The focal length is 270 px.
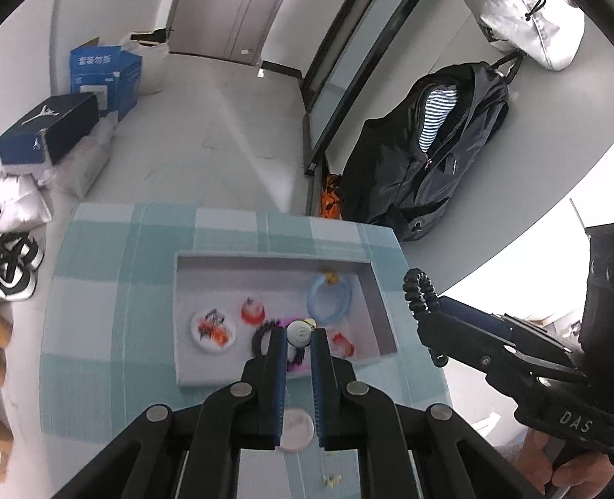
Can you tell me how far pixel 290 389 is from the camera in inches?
8.78

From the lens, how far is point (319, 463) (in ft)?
0.62

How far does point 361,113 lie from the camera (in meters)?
0.89

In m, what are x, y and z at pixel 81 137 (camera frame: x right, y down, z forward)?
(-0.760, -0.407, 0.631)

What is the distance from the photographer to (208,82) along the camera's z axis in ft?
4.67

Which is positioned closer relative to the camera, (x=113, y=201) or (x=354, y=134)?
(x=113, y=201)

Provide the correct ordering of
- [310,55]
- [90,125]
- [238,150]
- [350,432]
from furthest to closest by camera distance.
[310,55] → [238,150] → [90,125] → [350,432]

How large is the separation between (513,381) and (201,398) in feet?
0.71

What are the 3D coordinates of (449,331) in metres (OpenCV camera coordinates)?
(0.069, 0.038, 0.112)

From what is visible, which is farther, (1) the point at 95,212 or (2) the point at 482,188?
(2) the point at 482,188

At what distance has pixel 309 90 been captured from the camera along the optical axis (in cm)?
173.2

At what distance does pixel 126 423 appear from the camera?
146mm

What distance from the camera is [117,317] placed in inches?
7.51

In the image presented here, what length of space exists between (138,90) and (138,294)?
1.34 m

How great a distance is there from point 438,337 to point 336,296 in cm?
16.4

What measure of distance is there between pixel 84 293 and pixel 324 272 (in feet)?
0.77

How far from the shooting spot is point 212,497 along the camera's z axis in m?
0.04

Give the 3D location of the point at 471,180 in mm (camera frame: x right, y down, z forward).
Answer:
(331, -144, 465)

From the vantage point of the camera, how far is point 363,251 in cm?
36.3

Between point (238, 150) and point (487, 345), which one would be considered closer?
point (487, 345)

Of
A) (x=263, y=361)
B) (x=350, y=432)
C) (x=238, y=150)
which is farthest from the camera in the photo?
(x=238, y=150)

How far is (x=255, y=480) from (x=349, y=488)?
0.09 m

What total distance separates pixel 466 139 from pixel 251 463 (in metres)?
0.54
